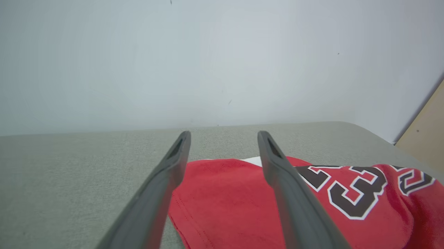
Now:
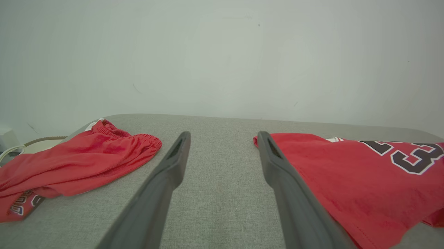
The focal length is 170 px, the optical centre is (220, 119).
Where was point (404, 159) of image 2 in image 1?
[344, 195]
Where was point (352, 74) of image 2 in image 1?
[285, 70]
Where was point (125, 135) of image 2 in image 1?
out of view
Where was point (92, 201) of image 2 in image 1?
out of view
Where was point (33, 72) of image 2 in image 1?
out of view
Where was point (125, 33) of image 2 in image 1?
out of view
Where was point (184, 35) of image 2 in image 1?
[62, 10]
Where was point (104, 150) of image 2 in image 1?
out of view
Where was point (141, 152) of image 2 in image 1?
out of view
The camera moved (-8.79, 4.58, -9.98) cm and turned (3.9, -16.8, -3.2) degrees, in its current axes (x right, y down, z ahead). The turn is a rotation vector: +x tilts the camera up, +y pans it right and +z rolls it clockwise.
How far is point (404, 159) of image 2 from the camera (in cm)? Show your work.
Same point in image 1: (344, 195)
Lens distortion: too large to triangulate
Depth ≈ 22.8 cm
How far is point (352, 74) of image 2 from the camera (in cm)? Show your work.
Same point in image 1: (285, 70)
Lens distortion: small
Corrected for the turn = (285, 70) rotated by (-3.9, 16.8, 3.2) degrees = (352, 81)
Parallax in y = 81 − 74 = 7 px, too small to triangulate
Depth ≈ 56.6 cm
